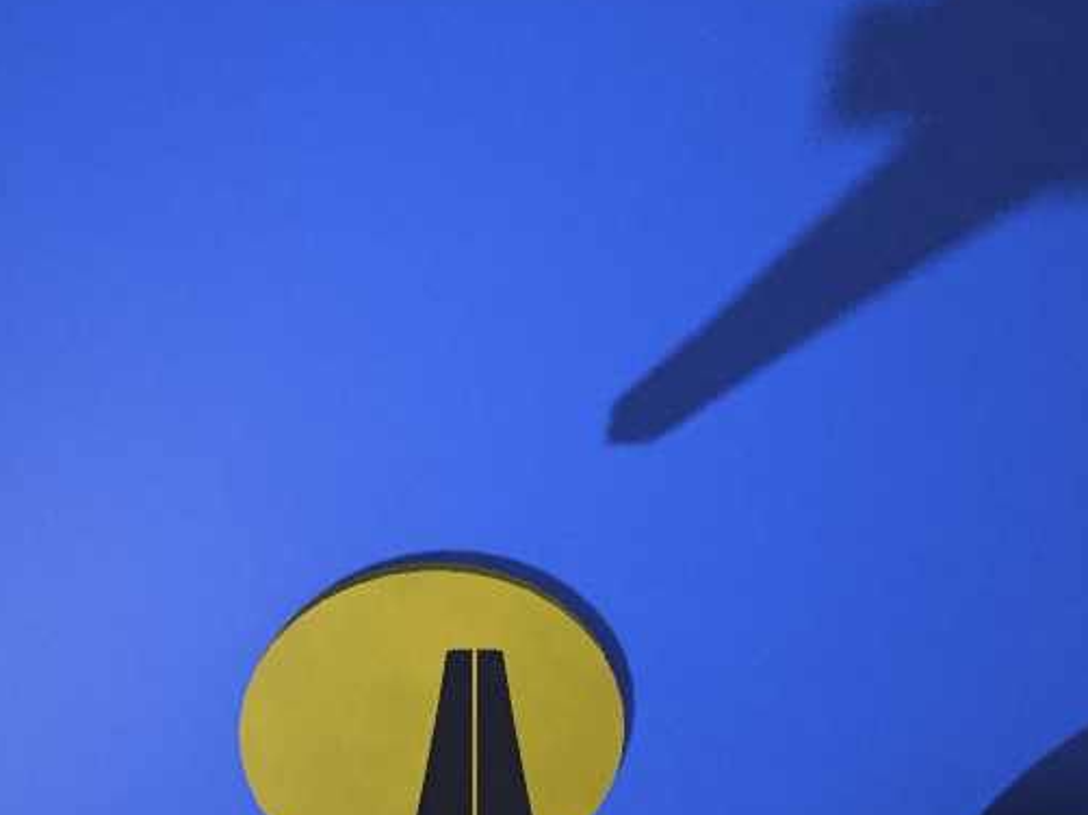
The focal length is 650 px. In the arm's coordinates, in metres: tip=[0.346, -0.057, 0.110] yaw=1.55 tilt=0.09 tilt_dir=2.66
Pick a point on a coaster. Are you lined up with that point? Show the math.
Coaster: at (378, 703)
Going straight down, the gripper lands at: (468, 554)
Error right in the image ≈ -0.023 m
Error up in the image ≈ -0.040 m
Image right, in the arm's axes = (cos(yaw), sin(yaw)) = (cos(1.55), sin(1.55)) = (0.021, 1.000)
Image up, in the arm's axes = (-sin(yaw), cos(yaw)) = (-1.000, 0.021)
Move = error right × image right + error up × image up = -0.023 × (0.021, 1.000) + (-0.040) × (-1.000, 0.021) = (0.040, -0.024) m
Goal = tip + move = (0.346, -0.057) + (0.040, -0.024) = (0.386, -0.081) m
Distance to move = √(0.040² + (-0.024)²) = 0.047 m
Lined up (within 0.02 m)? 0.047 ≥ 0.02, so no
